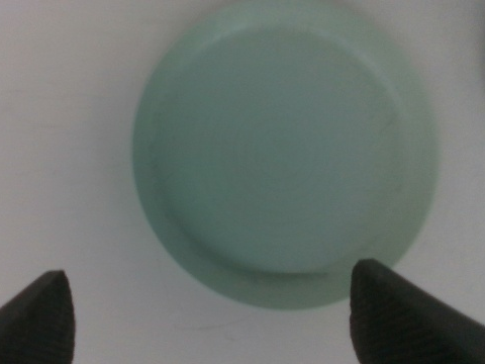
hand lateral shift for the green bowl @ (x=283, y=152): right: 2 inches
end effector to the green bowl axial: 7 inches
